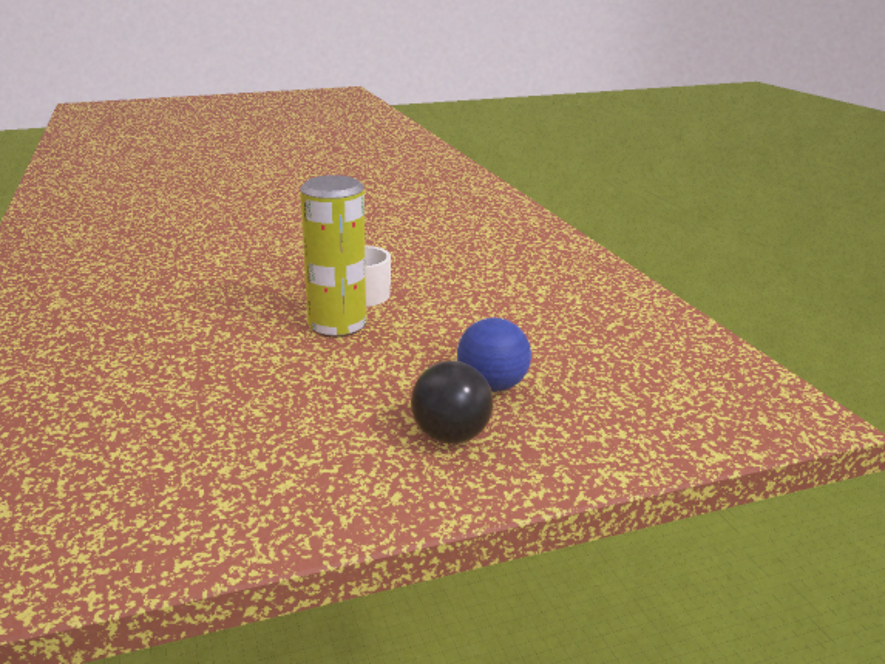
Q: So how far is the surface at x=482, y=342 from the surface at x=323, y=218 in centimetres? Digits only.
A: 16.6
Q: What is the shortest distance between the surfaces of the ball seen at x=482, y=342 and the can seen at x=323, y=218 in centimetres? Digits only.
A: 10.9
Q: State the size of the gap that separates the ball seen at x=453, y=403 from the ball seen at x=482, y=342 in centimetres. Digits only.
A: 1.8
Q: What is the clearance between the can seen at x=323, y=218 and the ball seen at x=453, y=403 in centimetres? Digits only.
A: 13.6
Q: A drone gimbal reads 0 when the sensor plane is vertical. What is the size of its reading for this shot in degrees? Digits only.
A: 28
